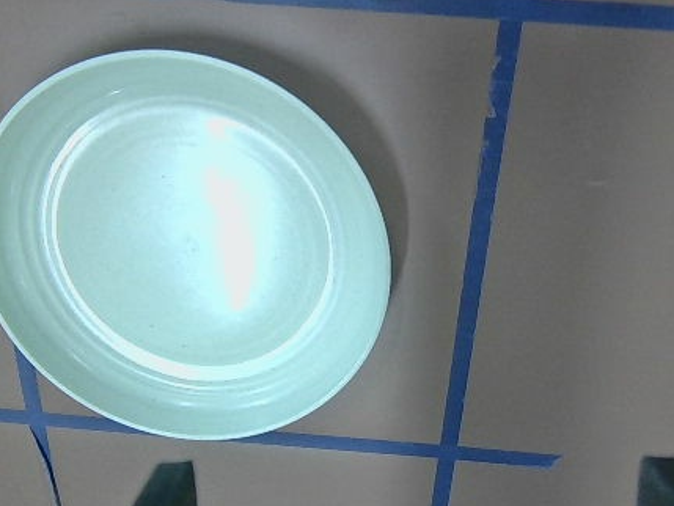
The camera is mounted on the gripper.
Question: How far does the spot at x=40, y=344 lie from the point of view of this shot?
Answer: 37cm

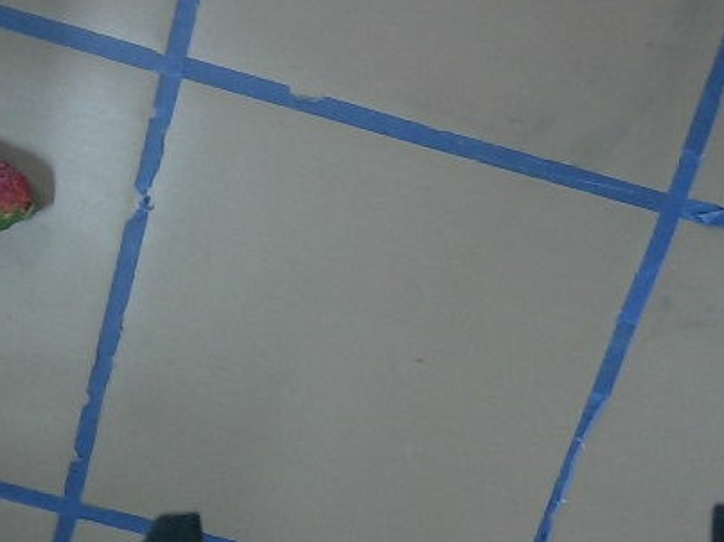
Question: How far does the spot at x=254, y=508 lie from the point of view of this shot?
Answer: 44cm

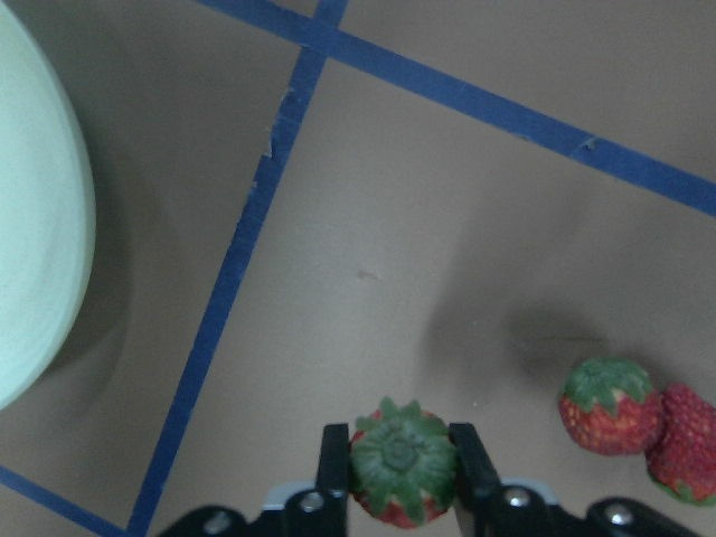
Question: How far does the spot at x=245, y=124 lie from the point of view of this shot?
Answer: 19cm

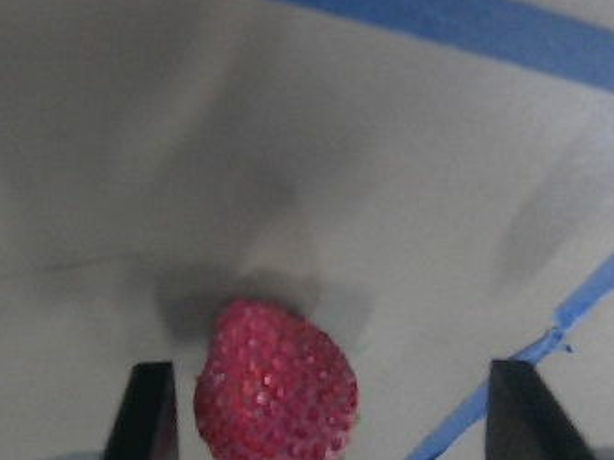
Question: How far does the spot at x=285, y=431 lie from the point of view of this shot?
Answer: 15cm

